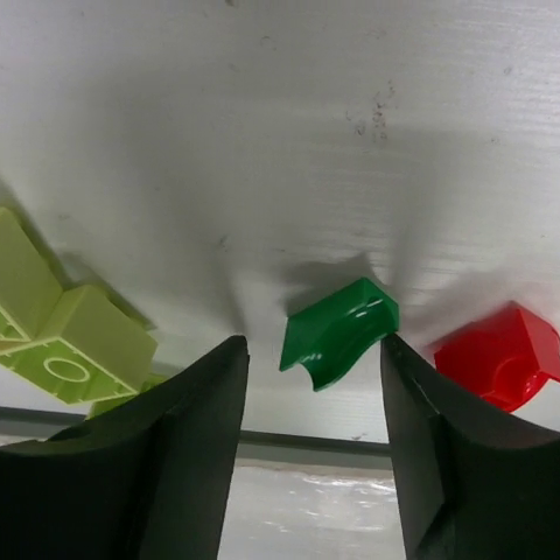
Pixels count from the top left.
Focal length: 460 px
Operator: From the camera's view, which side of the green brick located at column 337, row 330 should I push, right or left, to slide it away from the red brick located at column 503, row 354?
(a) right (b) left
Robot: (a) right
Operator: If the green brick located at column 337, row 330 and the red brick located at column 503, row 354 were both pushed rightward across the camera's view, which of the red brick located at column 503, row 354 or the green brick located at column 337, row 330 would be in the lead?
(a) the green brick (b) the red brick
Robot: (b) the red brick
